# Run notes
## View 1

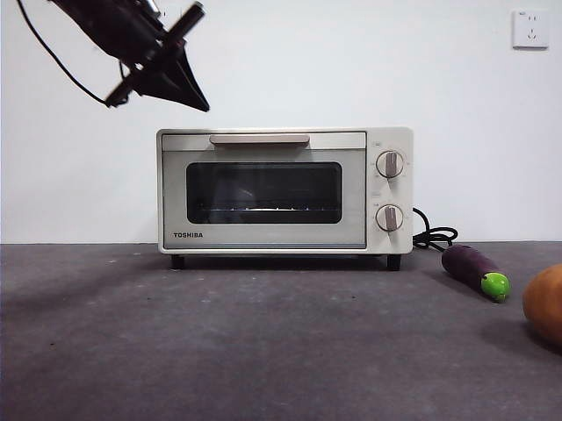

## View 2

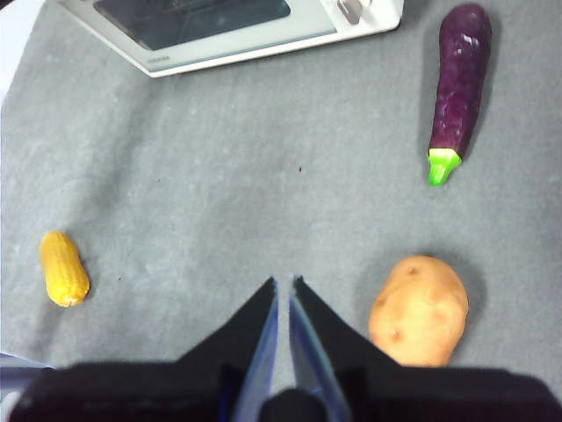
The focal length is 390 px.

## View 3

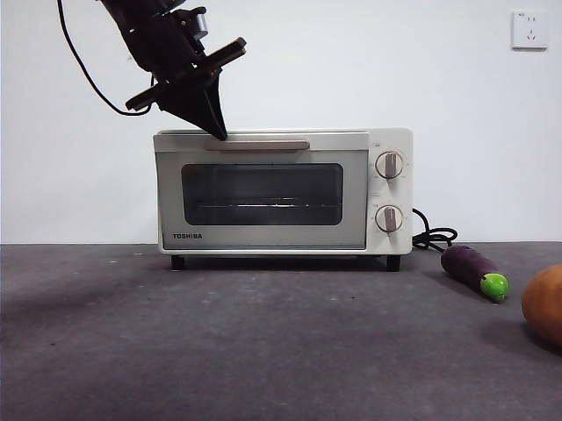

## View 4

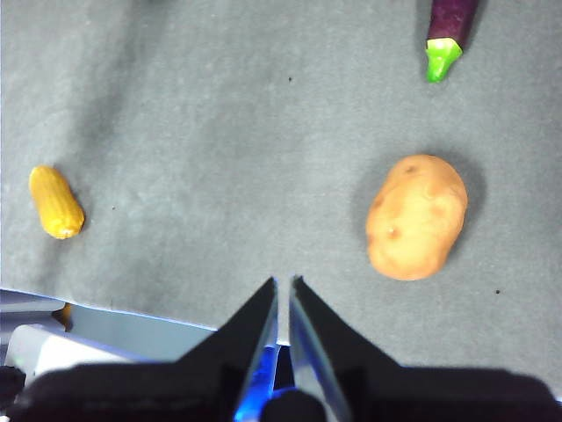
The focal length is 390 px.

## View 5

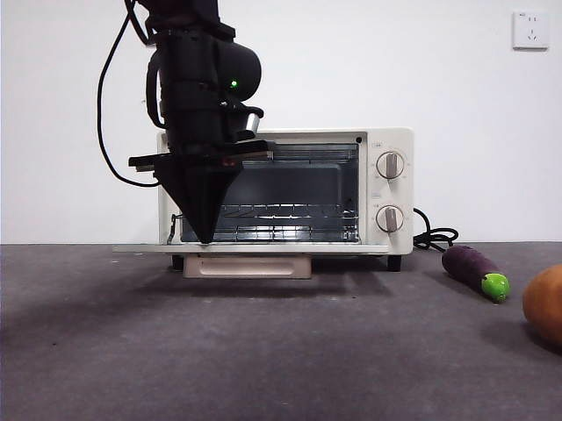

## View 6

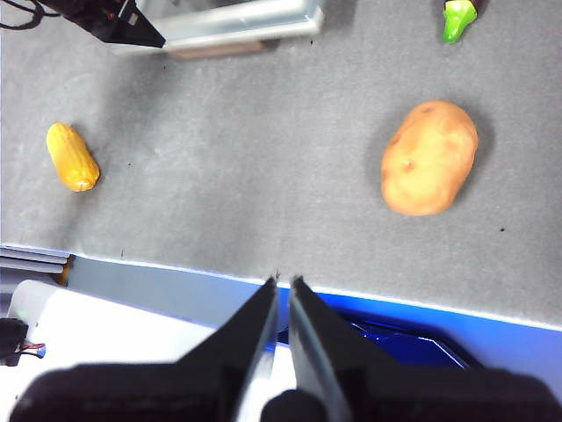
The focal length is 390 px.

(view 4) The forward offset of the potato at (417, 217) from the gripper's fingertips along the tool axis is 5.1 inches.
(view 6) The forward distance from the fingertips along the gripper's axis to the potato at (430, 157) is 6.4 inches.
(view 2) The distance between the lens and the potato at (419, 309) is 10.7 inches.
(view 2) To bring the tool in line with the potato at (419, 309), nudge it right.
